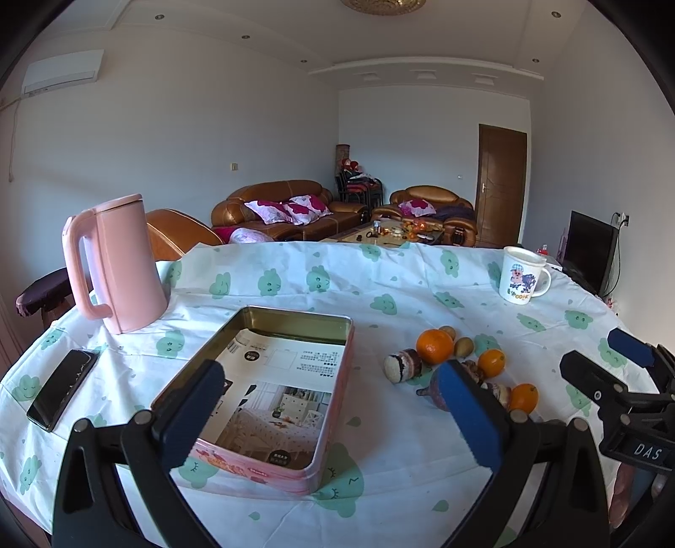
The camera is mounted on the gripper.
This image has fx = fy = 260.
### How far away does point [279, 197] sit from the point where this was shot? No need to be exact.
296 cm

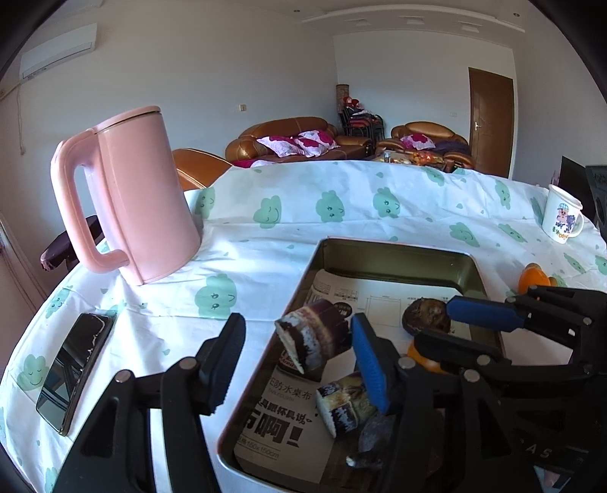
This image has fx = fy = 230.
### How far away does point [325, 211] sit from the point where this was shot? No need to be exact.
35 cm

